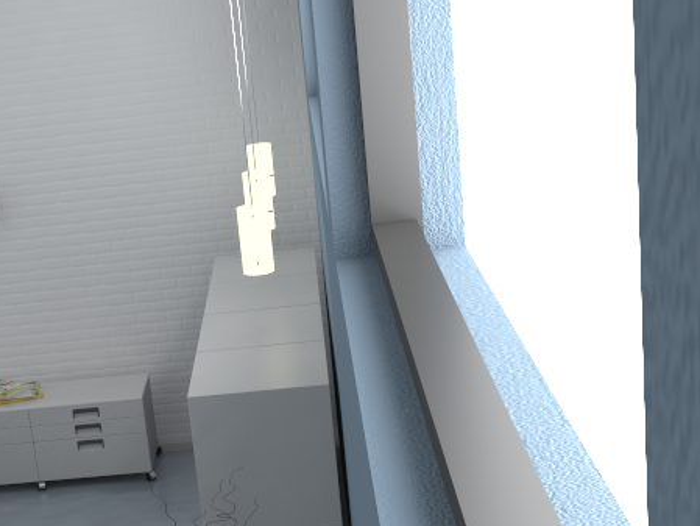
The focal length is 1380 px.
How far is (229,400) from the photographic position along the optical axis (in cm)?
503

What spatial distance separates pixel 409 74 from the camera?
311 centimetres

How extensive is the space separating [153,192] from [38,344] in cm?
108

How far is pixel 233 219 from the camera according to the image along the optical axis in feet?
24.5

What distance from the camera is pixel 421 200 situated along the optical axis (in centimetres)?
318

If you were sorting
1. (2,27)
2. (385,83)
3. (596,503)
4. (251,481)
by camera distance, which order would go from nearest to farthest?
(596,503)
(385,83)
(251,481)
(2,27)

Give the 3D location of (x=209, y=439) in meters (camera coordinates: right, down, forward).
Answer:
(-0.52, 0.65, 5.07)

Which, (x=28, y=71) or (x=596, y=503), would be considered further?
(x=28, y=71)

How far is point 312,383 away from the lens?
199 inches

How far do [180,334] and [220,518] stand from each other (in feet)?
8.44

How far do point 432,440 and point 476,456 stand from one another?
0.19 m

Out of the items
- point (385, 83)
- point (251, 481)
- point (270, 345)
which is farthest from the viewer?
point (270, 345)

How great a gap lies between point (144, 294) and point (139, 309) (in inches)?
3.7

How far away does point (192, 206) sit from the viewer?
7.45 meters

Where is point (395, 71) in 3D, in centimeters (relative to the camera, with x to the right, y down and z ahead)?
(9, -41, 305)

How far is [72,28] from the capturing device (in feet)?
23.6

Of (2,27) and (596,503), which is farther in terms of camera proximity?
(2,27)

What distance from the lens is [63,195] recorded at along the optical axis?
740 cm

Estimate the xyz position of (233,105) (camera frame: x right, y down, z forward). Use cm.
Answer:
(-62, -83, 734)

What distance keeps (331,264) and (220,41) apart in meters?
3.54

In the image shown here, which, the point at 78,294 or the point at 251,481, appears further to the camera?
the point at 78,294

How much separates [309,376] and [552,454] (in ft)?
10.6

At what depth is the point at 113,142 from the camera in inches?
289
